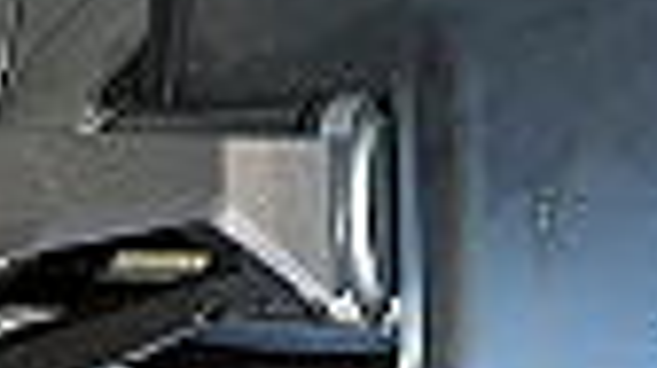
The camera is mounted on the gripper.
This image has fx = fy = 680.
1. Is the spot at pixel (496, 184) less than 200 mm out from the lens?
no
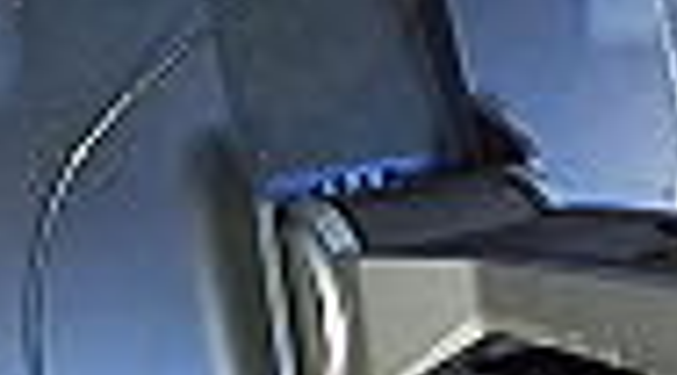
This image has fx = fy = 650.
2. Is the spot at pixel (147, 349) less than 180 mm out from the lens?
no
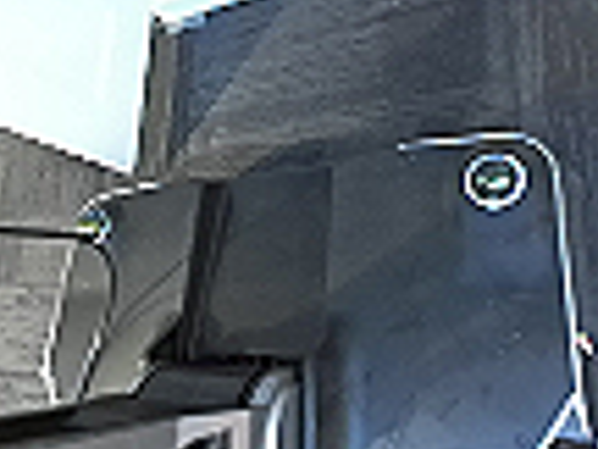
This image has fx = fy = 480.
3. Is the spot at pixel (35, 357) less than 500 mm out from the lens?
no
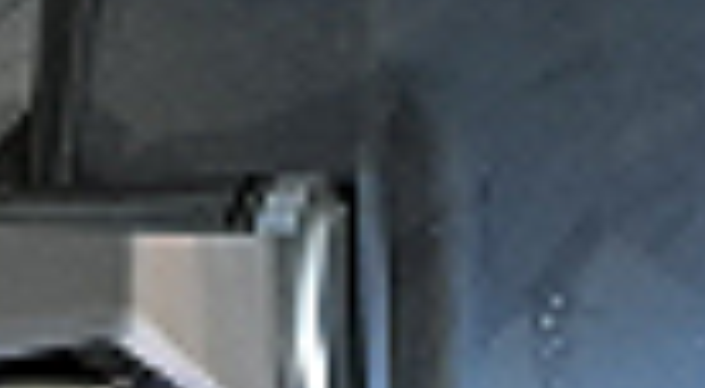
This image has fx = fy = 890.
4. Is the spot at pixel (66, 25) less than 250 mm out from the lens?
no
